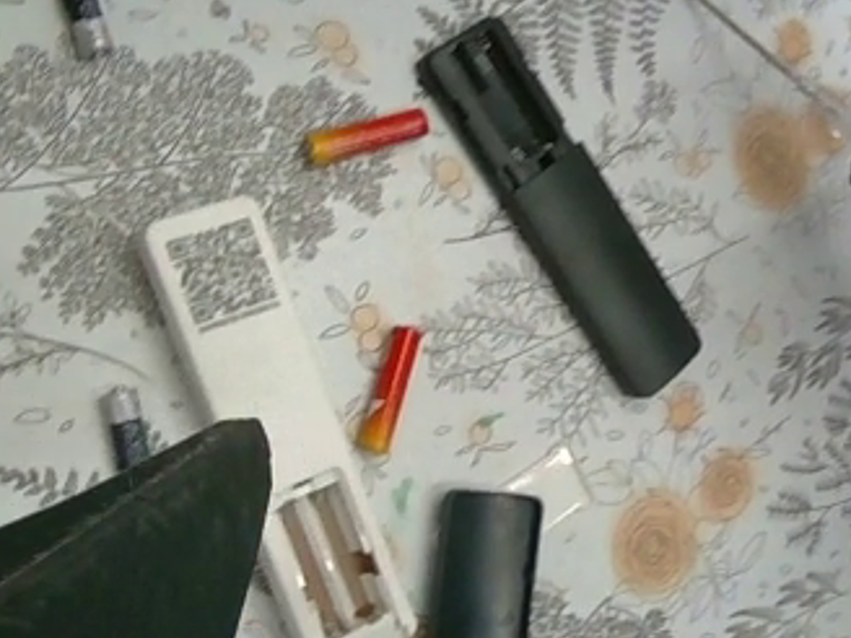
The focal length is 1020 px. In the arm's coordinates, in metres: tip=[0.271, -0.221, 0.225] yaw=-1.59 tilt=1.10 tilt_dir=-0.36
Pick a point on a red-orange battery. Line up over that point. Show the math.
Red-orange battery: at (377, 431)
Going straight down, the gripper lands at: (218, 448)
Error right in the picture ~ 0.049 m
Error up in the picture ~ 0.006 m
Picture right, in the arm's axes = (cos(yaw), sin(yaw)) = (cos(-1.59), sin(-1.59)) = (-0.019, -1.000)
Picture up, in the arm's axes = (-sin(yaw), cos(yaw)) = (1.000, -0.019)
Move = error right * picture right + error up * picture up = 0.049 * (-0.019, -1.000) + 0.006 * (1.000, -0.019) = (0.005, -0.049) m
Target = tip + move = (0.271, -0.221) + (0.005, -0.049) = (0.276, -0.270) m
Length of the move = sqrt(0.005**2 + (-0.049)**2) = 0.049 m
Lined up to begin with (within 0.02 m)? 0.049 >= 0.02, so no
